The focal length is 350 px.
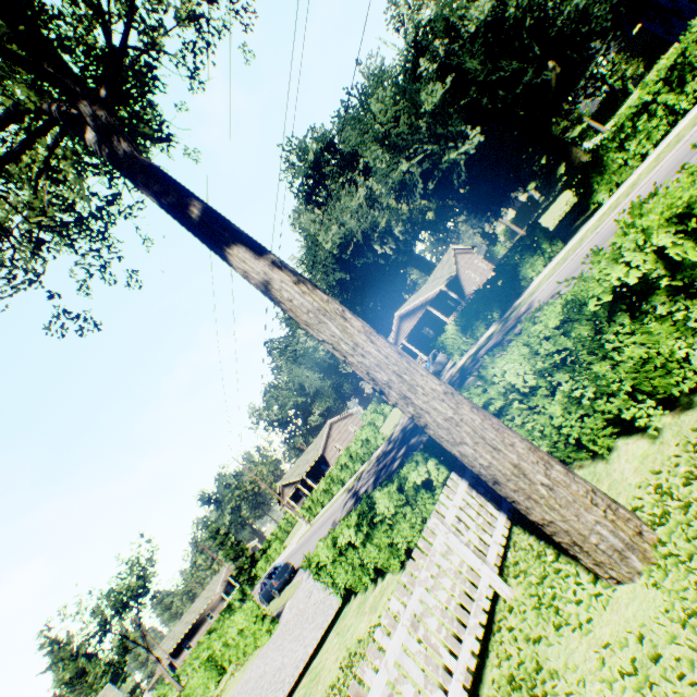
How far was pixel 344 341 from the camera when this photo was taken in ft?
14.3

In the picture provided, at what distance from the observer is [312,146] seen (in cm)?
5738

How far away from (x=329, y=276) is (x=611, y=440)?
174 ft

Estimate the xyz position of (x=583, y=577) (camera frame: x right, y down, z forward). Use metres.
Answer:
(2.85, 2.78, 4.23)

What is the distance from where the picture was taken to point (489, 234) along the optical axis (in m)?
63.4

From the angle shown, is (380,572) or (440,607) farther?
(380,572)

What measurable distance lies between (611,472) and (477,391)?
82.9 inches

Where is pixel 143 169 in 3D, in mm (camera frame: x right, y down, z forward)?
(-3072, -2681, 5215)

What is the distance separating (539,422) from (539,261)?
17.1 m

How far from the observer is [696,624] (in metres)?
2.90

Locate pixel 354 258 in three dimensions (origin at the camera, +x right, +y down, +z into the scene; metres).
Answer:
(0.92, -13.80, 53.53)

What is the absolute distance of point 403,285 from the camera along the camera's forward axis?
67.3 meters

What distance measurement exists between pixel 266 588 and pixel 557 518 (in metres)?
27.5

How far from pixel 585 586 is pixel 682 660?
4.27ft

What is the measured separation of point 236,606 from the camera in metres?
56.4

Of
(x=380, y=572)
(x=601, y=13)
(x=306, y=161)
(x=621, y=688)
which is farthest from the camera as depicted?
(x=306, y=161)

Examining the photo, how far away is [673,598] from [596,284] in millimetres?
3353

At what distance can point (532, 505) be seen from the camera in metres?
3.89

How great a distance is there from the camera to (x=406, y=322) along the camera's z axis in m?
36.8

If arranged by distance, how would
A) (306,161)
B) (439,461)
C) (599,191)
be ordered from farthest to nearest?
(306,161) > (599,191) > (439,461)

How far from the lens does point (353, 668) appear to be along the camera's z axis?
25.4ft

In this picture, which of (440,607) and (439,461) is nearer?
(440,607)
